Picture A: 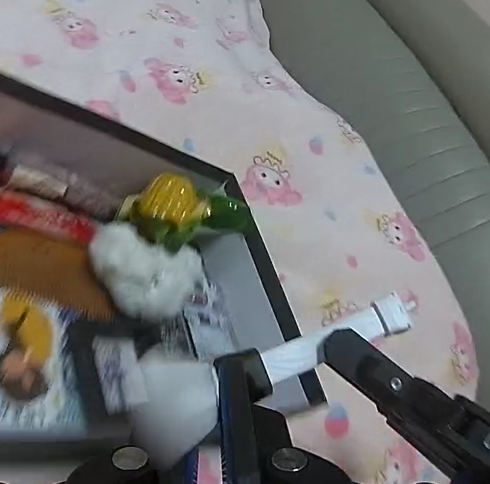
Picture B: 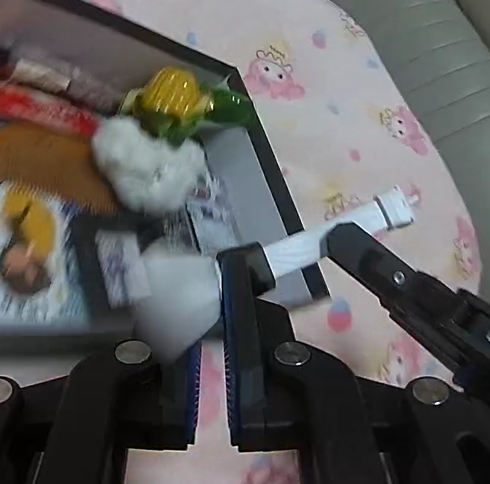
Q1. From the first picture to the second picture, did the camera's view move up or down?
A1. down

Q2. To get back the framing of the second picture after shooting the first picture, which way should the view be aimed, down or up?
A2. down

